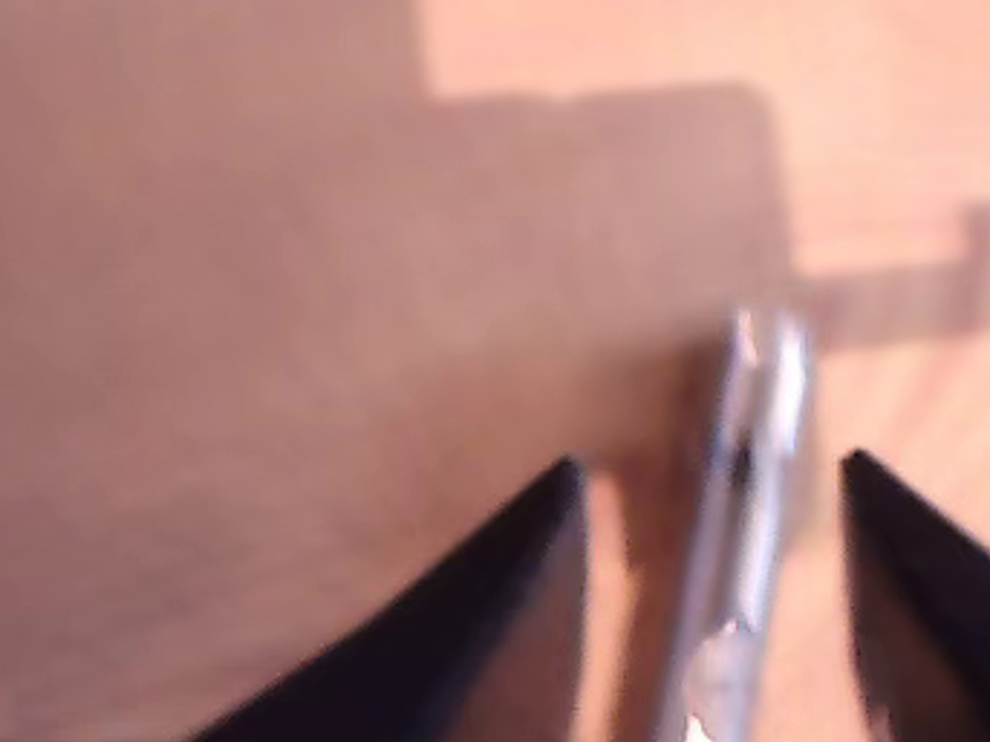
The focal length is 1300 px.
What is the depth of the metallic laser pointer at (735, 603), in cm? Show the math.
Actual size ≈ 1.3 cm
Endpoints: (682, 594), (770, 610)
Size in the image = sqrt((770 - 682)^2 + (610 - 594)^2) = 89 px
Distance from the camera = focal length * actual size / size in the image = 1300 * 1.3 / 89 = 19.0 cm
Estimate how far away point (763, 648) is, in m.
0.19
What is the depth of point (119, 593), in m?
0.17
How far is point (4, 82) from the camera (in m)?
0.17
